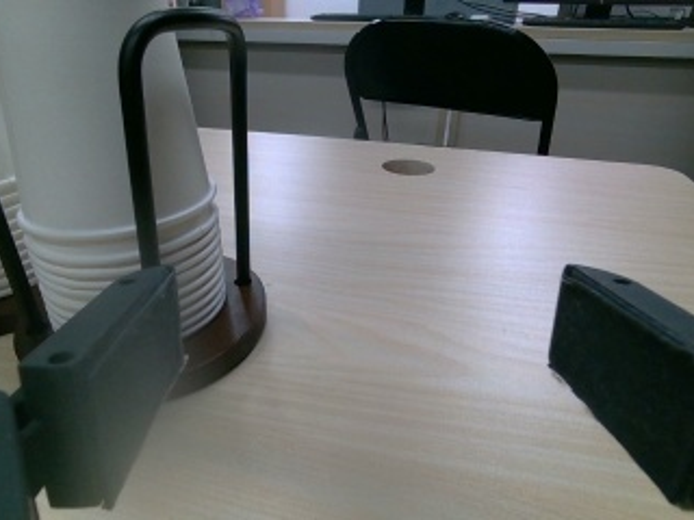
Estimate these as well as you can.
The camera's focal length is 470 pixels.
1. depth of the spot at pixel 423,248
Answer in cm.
29.8
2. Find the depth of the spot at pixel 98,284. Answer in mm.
163
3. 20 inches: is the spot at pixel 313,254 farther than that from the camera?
no
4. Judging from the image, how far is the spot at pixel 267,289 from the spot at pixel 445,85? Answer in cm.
82.6
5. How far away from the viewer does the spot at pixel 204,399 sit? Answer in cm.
17.8
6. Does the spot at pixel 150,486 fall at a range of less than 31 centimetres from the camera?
yes
